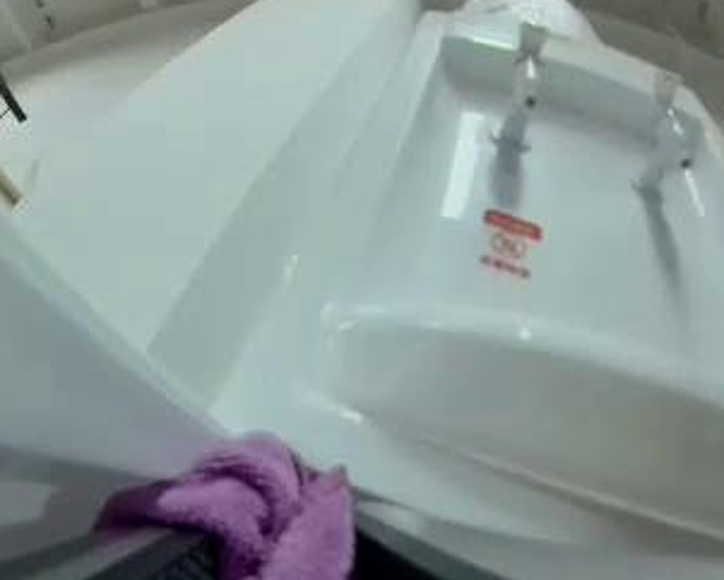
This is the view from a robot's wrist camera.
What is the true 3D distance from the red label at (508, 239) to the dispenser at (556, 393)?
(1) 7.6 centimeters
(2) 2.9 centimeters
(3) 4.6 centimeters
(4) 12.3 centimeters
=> 4
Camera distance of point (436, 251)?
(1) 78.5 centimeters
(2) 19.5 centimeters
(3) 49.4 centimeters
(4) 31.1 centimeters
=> 2
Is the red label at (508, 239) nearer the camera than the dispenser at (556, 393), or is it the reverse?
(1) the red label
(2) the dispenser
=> 2
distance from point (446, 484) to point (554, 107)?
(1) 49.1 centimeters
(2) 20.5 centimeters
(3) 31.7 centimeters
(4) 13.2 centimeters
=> 3
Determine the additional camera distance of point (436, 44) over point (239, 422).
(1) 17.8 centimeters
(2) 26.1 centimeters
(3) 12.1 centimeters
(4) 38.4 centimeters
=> 1
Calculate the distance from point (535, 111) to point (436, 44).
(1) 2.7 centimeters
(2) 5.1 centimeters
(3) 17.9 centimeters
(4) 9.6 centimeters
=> 4
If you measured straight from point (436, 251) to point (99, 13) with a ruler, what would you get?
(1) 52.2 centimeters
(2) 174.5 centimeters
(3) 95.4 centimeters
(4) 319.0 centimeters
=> 4
